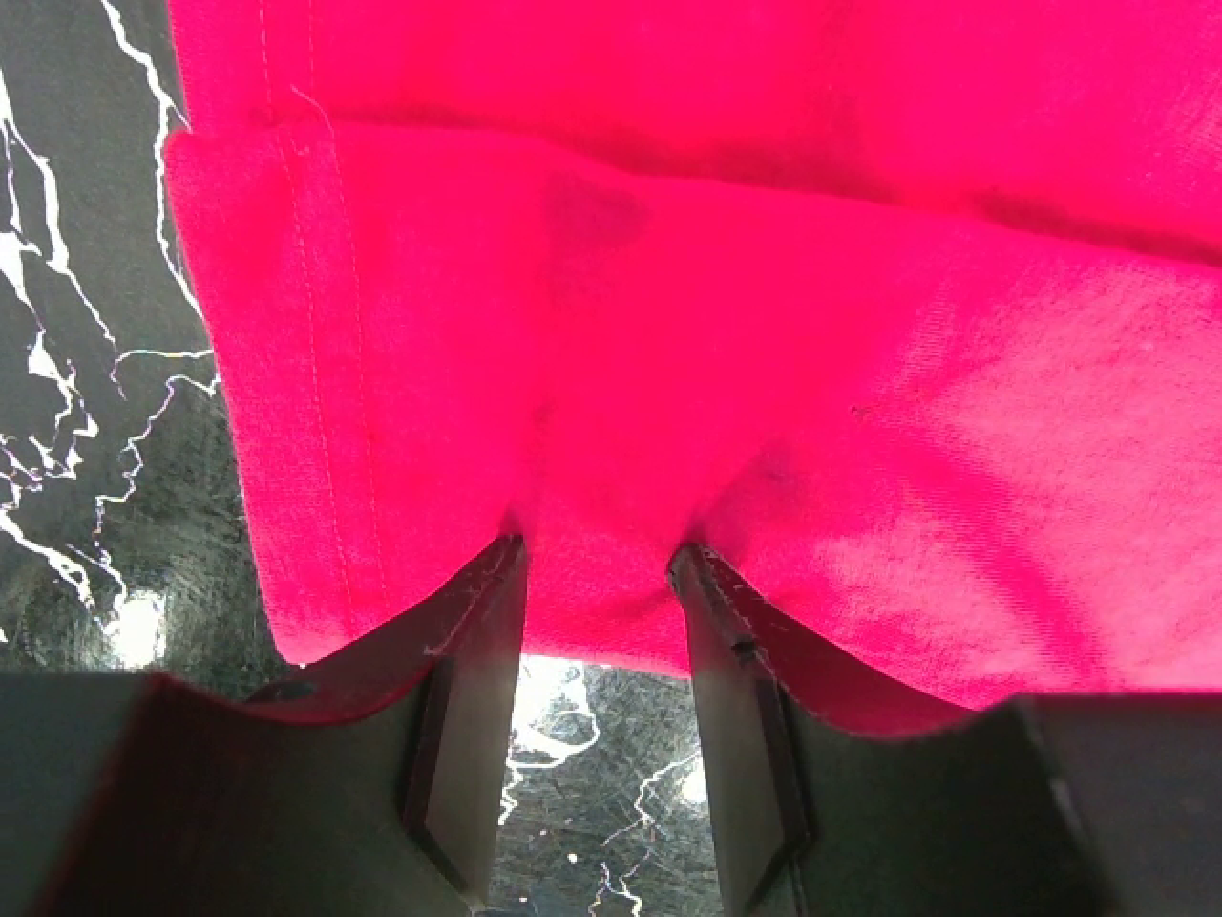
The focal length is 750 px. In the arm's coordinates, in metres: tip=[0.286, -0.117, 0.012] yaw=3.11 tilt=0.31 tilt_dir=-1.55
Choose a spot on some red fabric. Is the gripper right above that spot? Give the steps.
Red fabric: at (825, 287)
Going straight down, the gripper lands at: (604, 562)
Gap right in the picture ≈ 0.034 m
Gap up in the picture ≈ 0.057 m
Picture right, in the arm's axes = (cos(yaw), sin(yaw)) = (cos(3.11), sin(3.11)) = (-1.000, 0.032)
Picture up, in the arm's axes = (-sin(yaw), cos(yaw)) = (-0.032, -1.000)
Move = gap right × picture right + gap up × picture up = 0.034 × (-1.000, 0.032) + 0.057 × (-0.032, -1.000) = (-0.036, -0.056) m
Target = tip + move = (0.286, -0.117) + (-0.036, -0.056) = (0.250, -0.173) m
Length of the move = √((-0.036)² + (-0.056)²) = 0.067 m
Lined up (within 0.02 m)? 0.067 ≥ 0.02, so no
